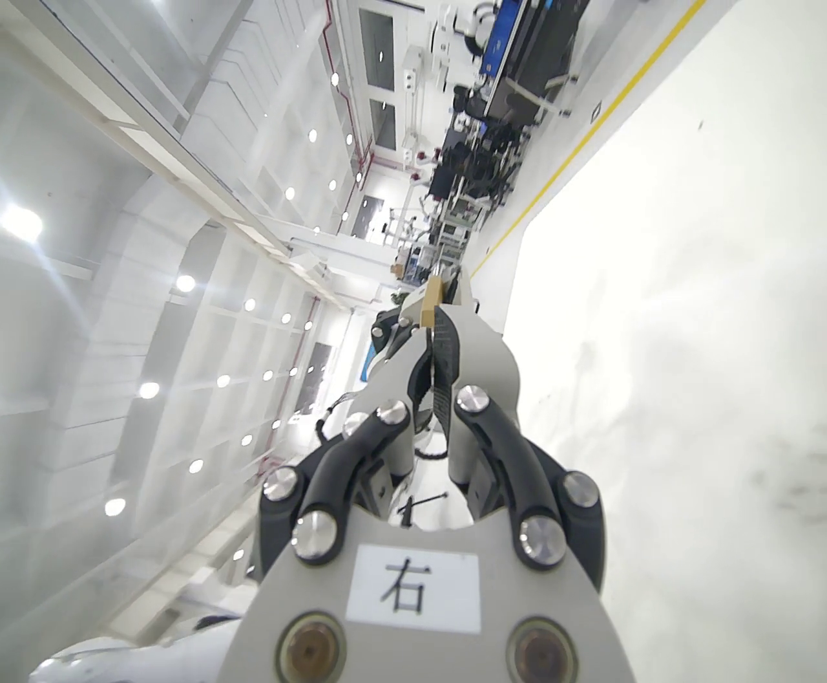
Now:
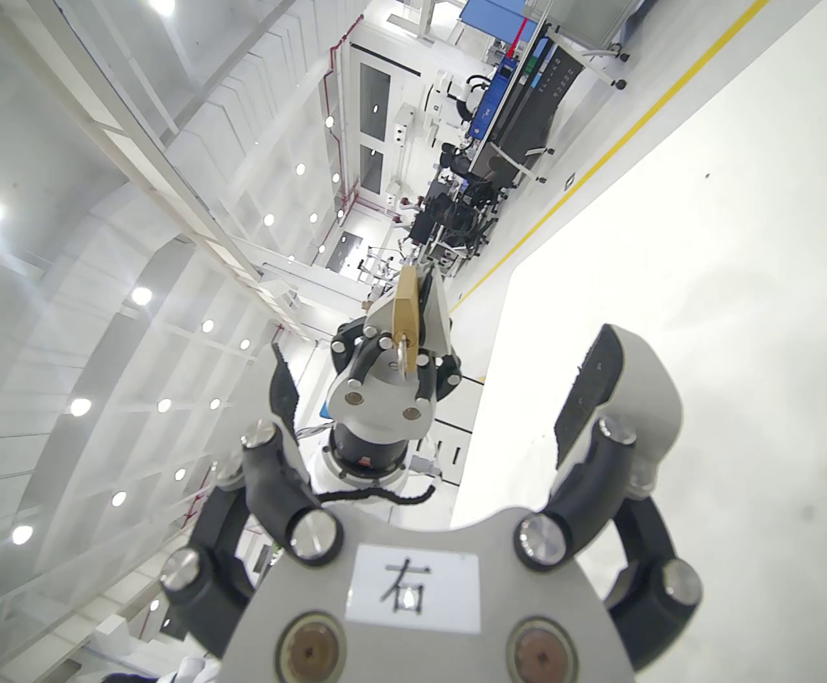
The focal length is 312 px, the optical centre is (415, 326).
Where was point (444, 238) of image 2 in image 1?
[466, 191]
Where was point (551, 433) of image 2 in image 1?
[556, 394]
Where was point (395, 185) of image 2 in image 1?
[410, 138]
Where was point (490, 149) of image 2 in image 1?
[505, 85]
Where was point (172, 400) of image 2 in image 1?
[229, 375]
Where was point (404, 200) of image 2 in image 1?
[421, 155]
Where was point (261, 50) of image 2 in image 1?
[256, 15]
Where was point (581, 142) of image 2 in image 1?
[609, 63]
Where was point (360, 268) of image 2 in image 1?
[385, 231]
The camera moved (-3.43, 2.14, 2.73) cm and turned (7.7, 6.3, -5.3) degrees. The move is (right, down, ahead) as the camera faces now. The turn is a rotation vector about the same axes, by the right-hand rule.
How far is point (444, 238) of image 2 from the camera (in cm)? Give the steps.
In image 1: (466, 191)
Lens distortion: small
Corrected for the turn = (466, 191) rotated by (-7.7, -6.3, 5.3) degrees = (439, 243)
Disparity in x = 439 - 444 = -5 px, too small to triangulate
Estimated depth ~ 489.6 cm
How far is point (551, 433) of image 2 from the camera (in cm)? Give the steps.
In image 1: (556, 394)
Lens distortion: small
Corrected for the turn = (556, 394) rotated by (-7.7, -6.3, 5.3) degrees = (513, 447)
Disparity in x = 513 - 551 = -38 px
Pixels from centre = 513 - 415 = 98 px
Depth = (focal length * move right - pixels from centre * move ahead) / disparity = (312 * (-3.43) - 98 * 2.73) / (-38) = (-1070.16 - 267.54) / (-38) = -1337.7 / (-38) = 35.2 cm
